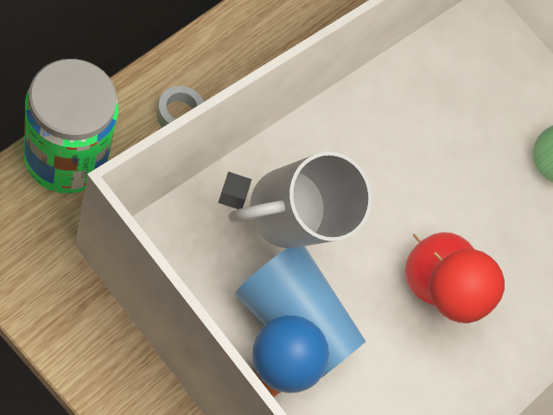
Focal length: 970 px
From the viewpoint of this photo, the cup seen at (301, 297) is 86.8 cm away.
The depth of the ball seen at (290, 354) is 80.6 cm.
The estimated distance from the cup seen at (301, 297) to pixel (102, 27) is 90.9 cm.
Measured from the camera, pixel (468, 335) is 97.8 cm away.
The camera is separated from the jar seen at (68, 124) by 81.7 cm.
